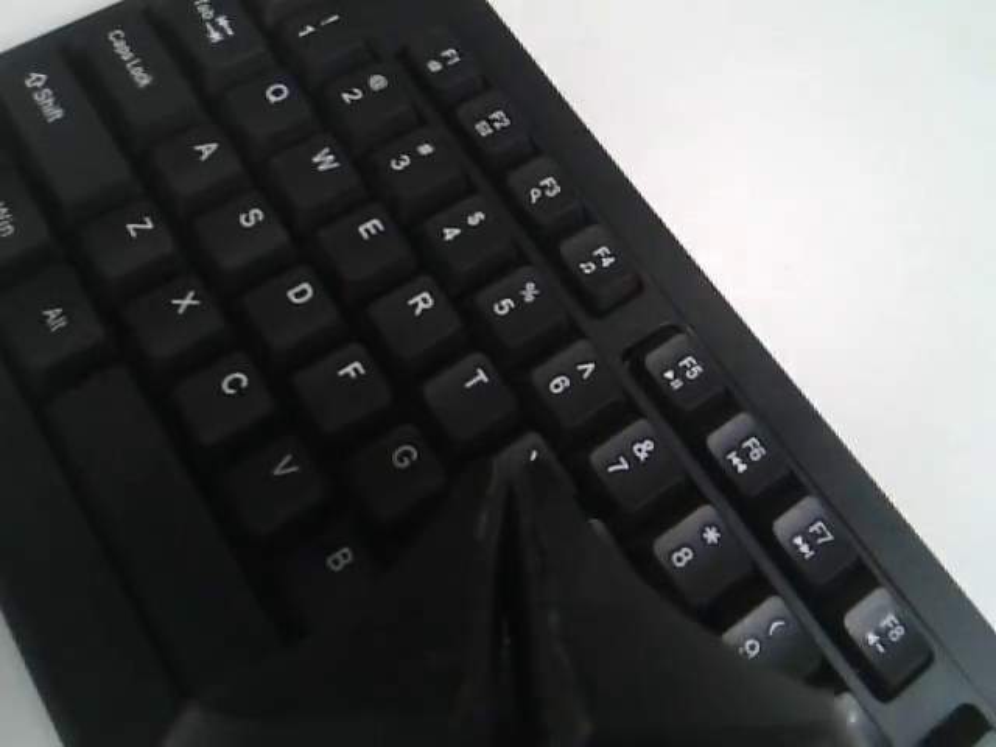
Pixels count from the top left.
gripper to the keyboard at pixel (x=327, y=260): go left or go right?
Left.
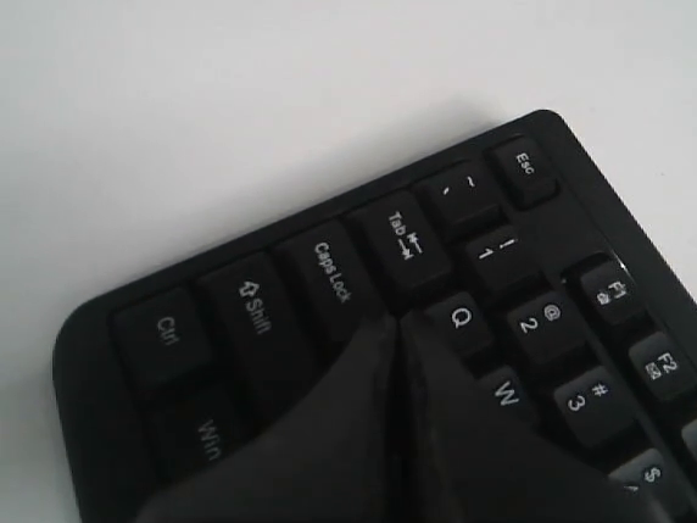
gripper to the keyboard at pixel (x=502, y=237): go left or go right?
Right.
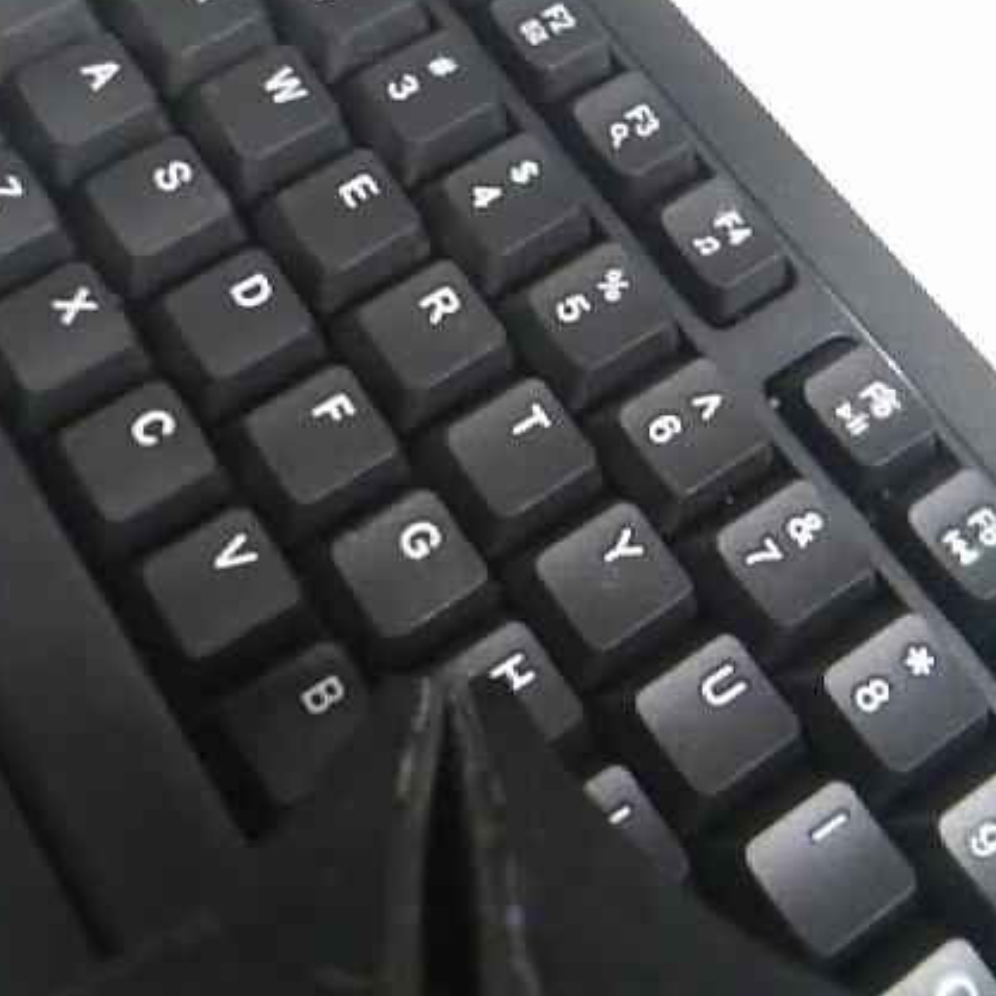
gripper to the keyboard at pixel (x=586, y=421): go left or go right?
Right.
